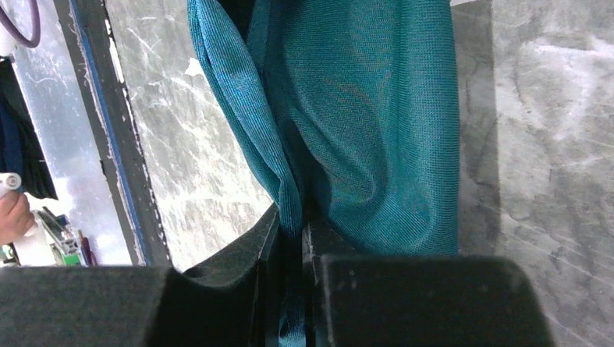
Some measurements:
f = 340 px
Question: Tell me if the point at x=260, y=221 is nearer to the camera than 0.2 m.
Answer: Yes.

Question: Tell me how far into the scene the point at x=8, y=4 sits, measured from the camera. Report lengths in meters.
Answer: 0.478 m.

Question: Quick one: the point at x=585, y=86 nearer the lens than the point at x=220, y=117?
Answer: Yes.

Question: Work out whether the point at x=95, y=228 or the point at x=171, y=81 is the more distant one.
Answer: The point at x=95, y=228.

